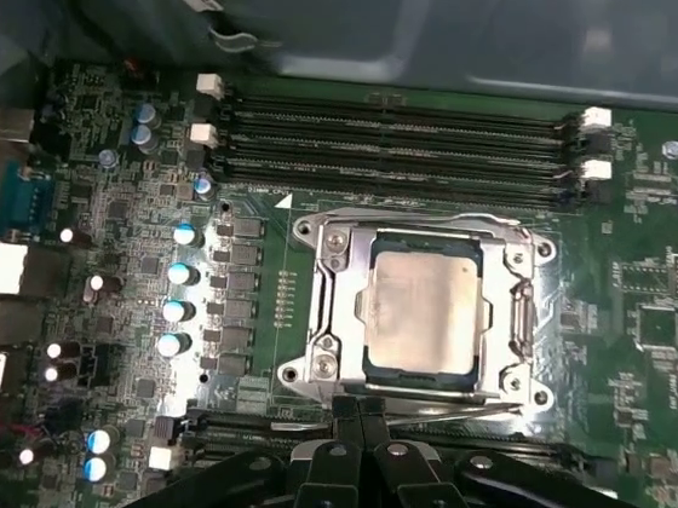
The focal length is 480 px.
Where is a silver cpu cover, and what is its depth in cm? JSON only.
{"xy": [424, 298], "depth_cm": 17.6}
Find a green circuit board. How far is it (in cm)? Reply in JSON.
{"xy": [626, 354], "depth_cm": 18.1}
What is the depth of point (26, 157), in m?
0.188
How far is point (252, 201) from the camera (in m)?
0.191
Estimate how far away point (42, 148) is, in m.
0.177
